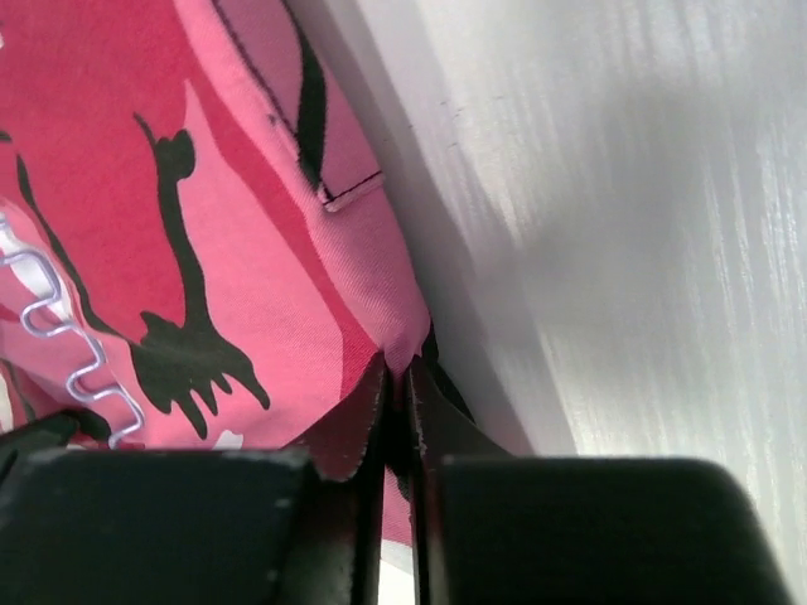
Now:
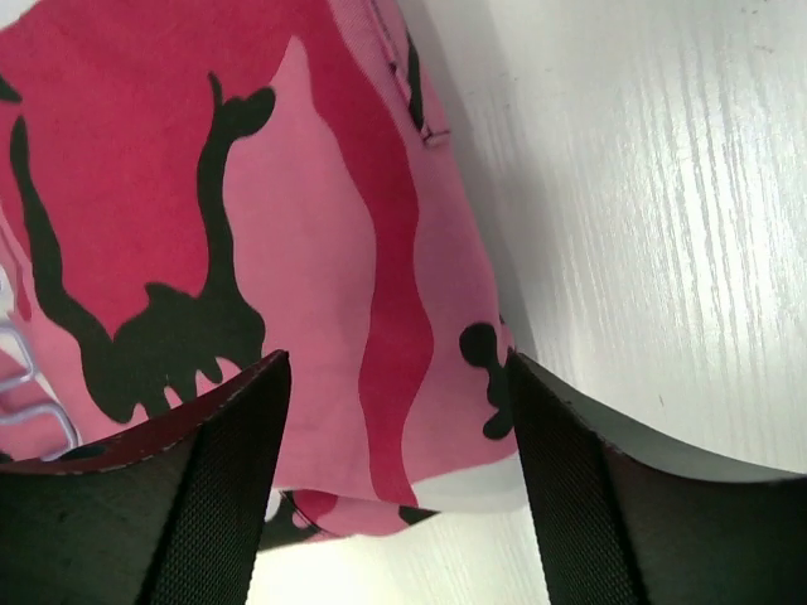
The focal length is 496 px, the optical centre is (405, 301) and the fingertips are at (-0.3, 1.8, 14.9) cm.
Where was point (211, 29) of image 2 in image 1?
[115, 72]
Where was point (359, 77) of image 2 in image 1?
[241, 133]
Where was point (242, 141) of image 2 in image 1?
[184, 182]
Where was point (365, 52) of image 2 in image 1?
[238, 103]
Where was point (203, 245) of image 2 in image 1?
[178, 278]
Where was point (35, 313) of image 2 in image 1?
[84, 321]
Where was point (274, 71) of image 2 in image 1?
[183, 113]
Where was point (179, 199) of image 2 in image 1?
[151, 234]
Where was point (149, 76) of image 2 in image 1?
[87, 115]
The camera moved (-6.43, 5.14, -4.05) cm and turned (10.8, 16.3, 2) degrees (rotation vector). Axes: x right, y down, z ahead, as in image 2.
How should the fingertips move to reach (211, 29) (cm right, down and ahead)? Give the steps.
Match in image 1: (115, 72)
Lens distortion: small
Without the rotation = (115, 72) rotated by (-10.8, -16.3, -2) degrees = (-93, 152)
Shift in x = -93 - 211 = -304 px
Pixels from centre = -93 - 405 = -498 px
Depth = (focal length * move right - pixels from centre * move ahead) / shift = (496 * (-6.43) - (-498) * (-4.05)) / (-304) = (-3189.28 - 2016.9) / (-304) = -5206.18 / (-304) = 17.1 cm
Right of the camera ~ -6.8 cm
Down from the camera ~ -9.5 cm
Offset = (right, down, depth) - fingertips = (-6.8, -9.5, 17.1) - (-0.3, 1.8, 14.9) = (-6.5, -11.3, 2.2) cm
Between the fingers? no
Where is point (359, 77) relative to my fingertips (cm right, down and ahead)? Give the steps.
Match in image 1: (241, 133)
Lens distortion: small
Without the rotation = (241, 133) rotated by (-10.8, -16.3, -2) degrees = (71, 225)
Shift in x = 71 - 359 = -288 px
Pixels from centre = 71 - 405 = -334 px
Depth = (focal length * move right - pixels from centre * move ahead) / shift = (496 * (-6.43) - (-334) * (-4.05)) / (-288) = (-3189.28 - 1352.7) / (-288) = -4541.98 / (-288) = 15.8 cm
Right of the camera = (x - centre x) * depth / focal length = (359 - 405) * 15.8 / 496 = -1.5 cm
Down from the camera = (y - centre y) * depth / focal length = (77 - 301) * 15.8 / 496 = -7.1 cm
Offset = (right, down, depth) - fingertips = (-1.5, -7.1, 15.8) - (-0.3, 1.8, 14.9) = (-1.2, -8.9, 0.9) cm
Between the fingers? no
